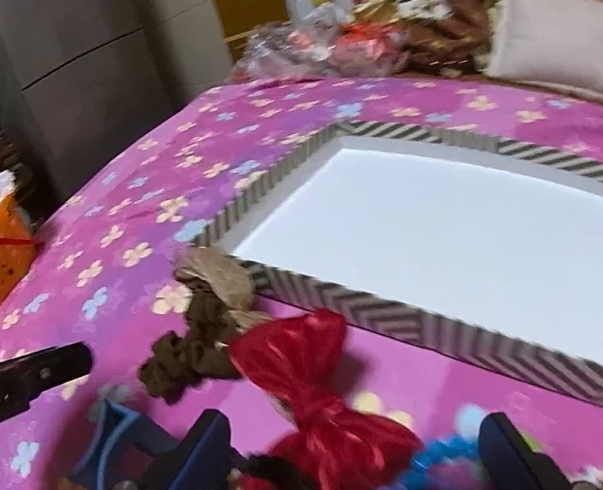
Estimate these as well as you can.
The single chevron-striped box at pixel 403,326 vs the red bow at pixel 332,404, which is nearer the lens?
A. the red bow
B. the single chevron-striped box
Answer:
A. the red bow
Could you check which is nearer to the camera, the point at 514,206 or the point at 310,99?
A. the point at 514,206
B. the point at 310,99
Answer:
A. the point at 514,206
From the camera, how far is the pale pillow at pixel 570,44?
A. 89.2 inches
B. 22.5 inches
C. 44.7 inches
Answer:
B. 22.5 inches
